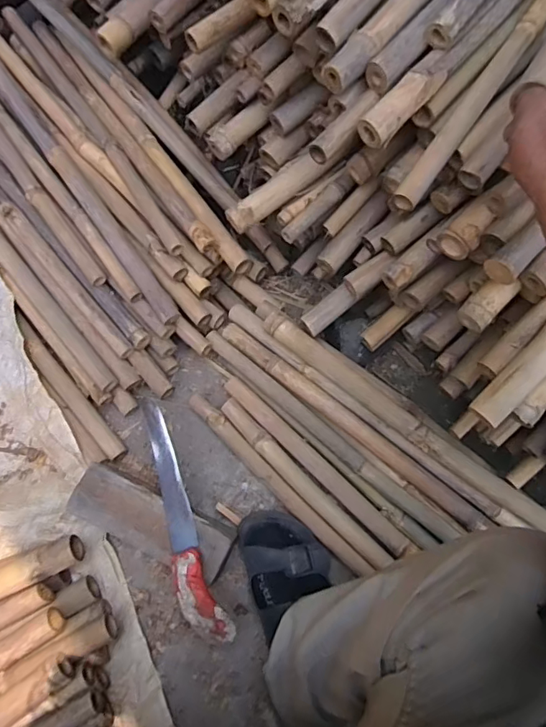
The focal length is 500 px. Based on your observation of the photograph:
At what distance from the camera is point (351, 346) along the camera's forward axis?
2.538 ft

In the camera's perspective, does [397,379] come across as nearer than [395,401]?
No

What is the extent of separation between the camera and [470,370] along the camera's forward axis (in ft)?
2.094

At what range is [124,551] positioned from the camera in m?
0.740

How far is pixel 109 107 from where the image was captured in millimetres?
811

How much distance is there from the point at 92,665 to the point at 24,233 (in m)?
0.642

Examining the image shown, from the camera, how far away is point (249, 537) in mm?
712

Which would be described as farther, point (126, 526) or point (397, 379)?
point (397, 379)

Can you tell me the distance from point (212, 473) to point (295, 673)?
301 millimetres

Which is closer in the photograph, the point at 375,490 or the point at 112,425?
the point at 375,490

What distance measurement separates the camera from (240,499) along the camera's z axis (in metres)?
0.761

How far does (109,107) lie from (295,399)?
22.25 inches

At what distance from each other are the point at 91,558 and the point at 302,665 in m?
0.350

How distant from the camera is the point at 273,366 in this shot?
756 mm

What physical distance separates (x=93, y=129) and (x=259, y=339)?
430 mm

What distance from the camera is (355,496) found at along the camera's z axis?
0.729 metres

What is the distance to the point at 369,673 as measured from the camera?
0.458m

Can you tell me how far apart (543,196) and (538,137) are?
0.045 m

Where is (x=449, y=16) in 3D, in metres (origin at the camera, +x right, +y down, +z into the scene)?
(0.177, -0.348, 0.497)

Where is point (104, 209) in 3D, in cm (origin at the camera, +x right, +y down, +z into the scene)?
(-26.0, -23.8, 76.5)

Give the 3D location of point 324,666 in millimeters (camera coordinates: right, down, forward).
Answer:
(58, 337, 551)
